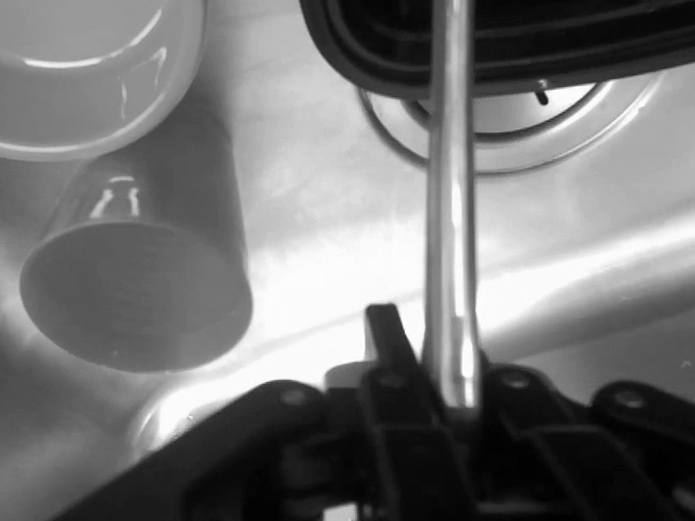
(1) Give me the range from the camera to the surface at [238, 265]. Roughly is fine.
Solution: 23 centimetres.
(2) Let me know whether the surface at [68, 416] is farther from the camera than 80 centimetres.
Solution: No.
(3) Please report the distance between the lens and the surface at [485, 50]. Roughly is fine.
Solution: 21 centimetres.
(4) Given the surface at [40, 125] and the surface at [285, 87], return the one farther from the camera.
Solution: The surface at [285, 87].
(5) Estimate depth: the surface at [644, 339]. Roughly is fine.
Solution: 31 centimetres.
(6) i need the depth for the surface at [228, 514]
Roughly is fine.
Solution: 10 centimetres.
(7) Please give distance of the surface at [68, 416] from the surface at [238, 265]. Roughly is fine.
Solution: 19 centimetres.
